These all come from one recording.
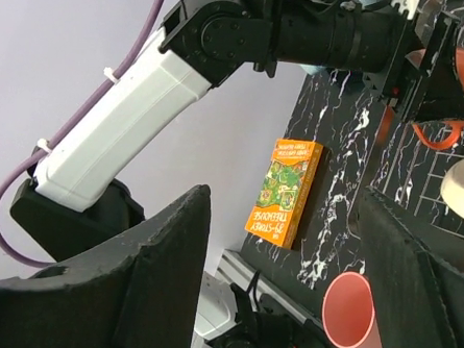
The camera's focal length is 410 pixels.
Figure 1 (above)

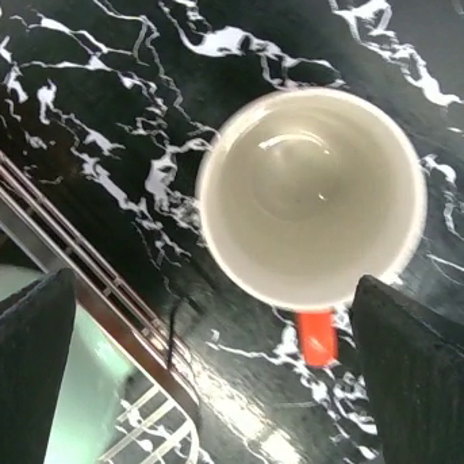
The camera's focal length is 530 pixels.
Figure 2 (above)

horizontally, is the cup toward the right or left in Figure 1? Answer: right
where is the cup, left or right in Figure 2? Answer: right
